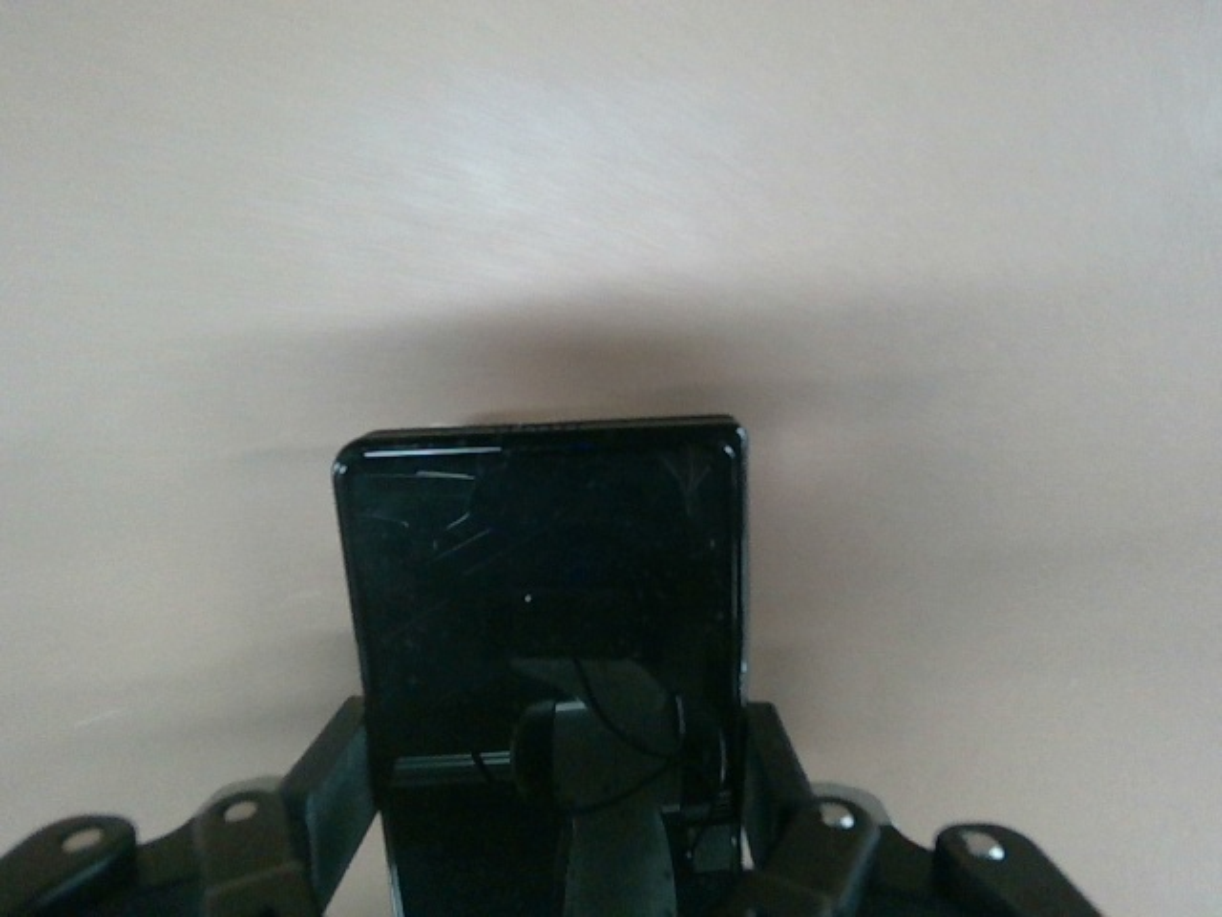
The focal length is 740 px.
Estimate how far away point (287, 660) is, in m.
0.187
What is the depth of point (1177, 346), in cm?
17.7
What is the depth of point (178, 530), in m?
0.179
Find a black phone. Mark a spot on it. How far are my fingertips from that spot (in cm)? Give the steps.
Where the fingertips would meet: at (567, 730), depth: about 16.4 cm
Black phone: at (545, 572), depth: about 13.1 cm
Forward = object depth - fingertip depth = 13.1 - 16.4 = -3.3 cm
Right of the fingertips: about -0.2 cm
Down from the fingertips: about -4.0 cm
Straight-line distance = sqrt(forward^2 + right^2 + down^2) = sqrt((-3.3)^2 + (-0.2)^2 + (-4.0)^2) = 5.2 cm
